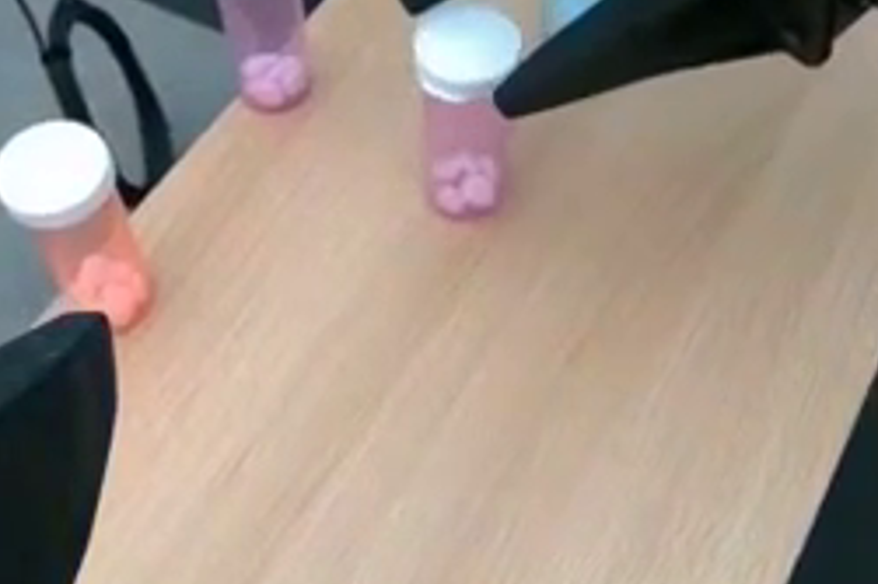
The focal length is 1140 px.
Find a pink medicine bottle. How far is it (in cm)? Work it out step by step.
Pixel: (50, 169)
Edges: (42, 251), (121, 200)
Size in pixels = sqrt((121 - 42)^2 + (251 - 200)^2) = 94 px
True size ≈ 2.2 cm
Distance = focal length * true size / size in pixels = 1140 * 2.2 / 94 = 26.7 cm
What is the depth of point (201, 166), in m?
0.330
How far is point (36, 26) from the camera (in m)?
1.622
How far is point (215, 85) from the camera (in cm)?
162.3
